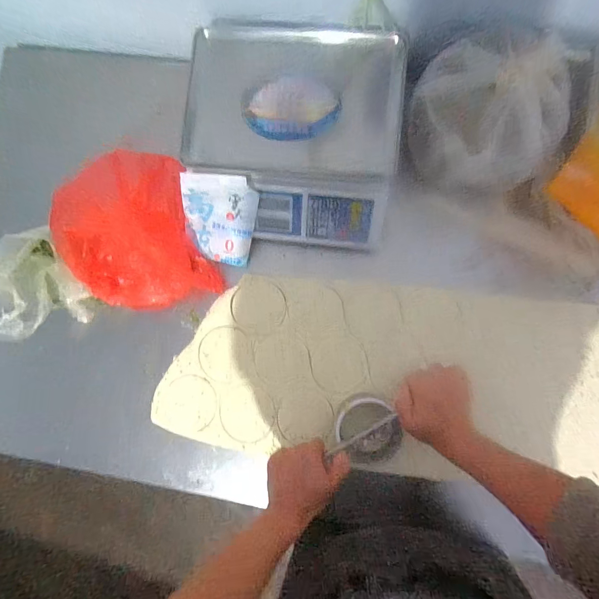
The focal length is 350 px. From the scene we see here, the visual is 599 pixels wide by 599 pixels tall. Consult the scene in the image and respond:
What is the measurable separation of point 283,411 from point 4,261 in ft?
1.724

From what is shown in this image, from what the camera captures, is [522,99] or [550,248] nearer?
[522,99]

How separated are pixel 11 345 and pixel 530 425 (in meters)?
0.908

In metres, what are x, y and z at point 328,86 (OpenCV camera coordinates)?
(0.045, -0.333, 0.547)

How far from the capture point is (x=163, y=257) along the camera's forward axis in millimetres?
584

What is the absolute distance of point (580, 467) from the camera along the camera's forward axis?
57.7 cm

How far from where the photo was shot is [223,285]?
0.643m

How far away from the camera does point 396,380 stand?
23.88 inches

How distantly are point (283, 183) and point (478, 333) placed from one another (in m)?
0.426

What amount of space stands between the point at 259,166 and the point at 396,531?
1.840 feet

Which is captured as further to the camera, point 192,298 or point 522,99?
point 192,298

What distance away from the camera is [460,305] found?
2.028 ft

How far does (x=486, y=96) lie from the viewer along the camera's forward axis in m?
0.487

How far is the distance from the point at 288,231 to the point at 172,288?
224 millimetres

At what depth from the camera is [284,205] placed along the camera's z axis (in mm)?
579

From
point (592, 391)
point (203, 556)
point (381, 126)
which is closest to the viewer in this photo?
point (203, 556)

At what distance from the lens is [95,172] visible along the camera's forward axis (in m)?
0.525

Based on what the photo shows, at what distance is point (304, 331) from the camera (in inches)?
24.73

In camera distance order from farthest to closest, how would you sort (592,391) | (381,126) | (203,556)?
(592,391) > (381,126) > (203,556)

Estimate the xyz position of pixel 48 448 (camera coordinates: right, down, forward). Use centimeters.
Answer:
(-48.0, 28.5, 66.7)

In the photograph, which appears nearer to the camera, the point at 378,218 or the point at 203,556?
the point at 203,556

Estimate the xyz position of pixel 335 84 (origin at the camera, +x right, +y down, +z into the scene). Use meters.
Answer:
(0.057, -0.336, 0.545)

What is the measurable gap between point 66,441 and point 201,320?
0.359m
